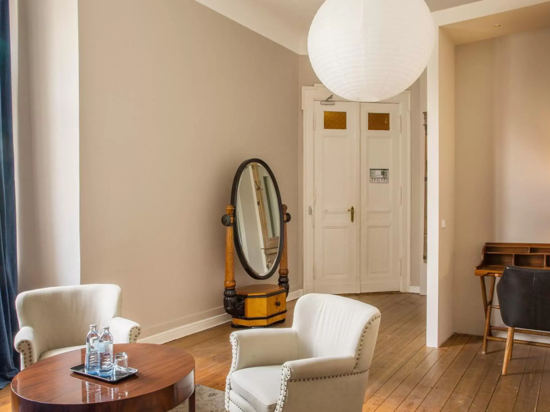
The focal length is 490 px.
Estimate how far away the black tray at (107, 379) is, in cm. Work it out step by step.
Edge pixels: (69, 370), (136, 374)
True span ~ 26.4 cm
Span in the image = sqrt((136 - 69)**2 + (374 - 370)**2) = 67 px
Distance from the camera = focal length * true span / span in the image = 490 * 26.4 / 67 = 193.1 cm
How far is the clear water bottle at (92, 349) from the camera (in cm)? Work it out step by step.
Edge pixels: (92, 324), (92, 374)
True span ~ 20.9 cm
Span in the image = 374 - 324 = 50 px
Distance from the camera = focal length * true span / span in the image = 490 * 20.9 / 50 = 204.8 cm
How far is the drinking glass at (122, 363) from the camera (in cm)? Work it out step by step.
Edge pixels: (121, 352), (121, 372)
True span ~ 8.8 cm
Span in the image = 372 - 352 = 20 px
Distance from the camera = focal length * true span / span in the image = 490 * 8.8 / 20 = 215.6 cm
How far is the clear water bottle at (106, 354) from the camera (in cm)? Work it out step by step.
Edge pixels: (106, 326), (106, 376)
True span ~ 20.5 cm
Span in the image = 376 - 326 = 50 px
Distance from the camera = focal length * true span / span in the image = 490 * 20.5 / 50 = 200.9 cm
